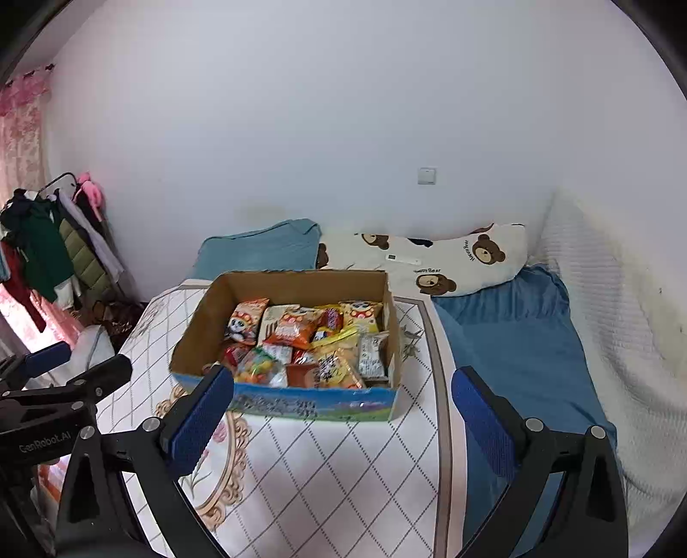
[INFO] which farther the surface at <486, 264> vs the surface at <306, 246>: The surface at <306, 246>
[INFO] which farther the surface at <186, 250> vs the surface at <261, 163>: The surface at <186, 250>
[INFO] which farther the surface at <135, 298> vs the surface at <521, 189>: The surface at <135, 298>
